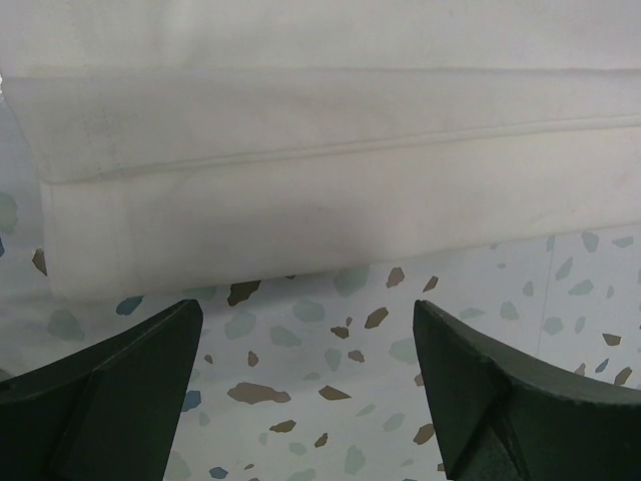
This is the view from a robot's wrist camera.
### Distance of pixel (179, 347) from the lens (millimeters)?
124 mm

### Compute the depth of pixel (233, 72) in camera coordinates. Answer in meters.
0.143 m

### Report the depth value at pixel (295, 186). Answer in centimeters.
16.3 cm

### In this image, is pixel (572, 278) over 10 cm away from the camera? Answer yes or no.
yes

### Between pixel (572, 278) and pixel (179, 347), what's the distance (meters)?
0.209 m

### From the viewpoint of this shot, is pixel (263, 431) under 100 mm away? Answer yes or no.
no

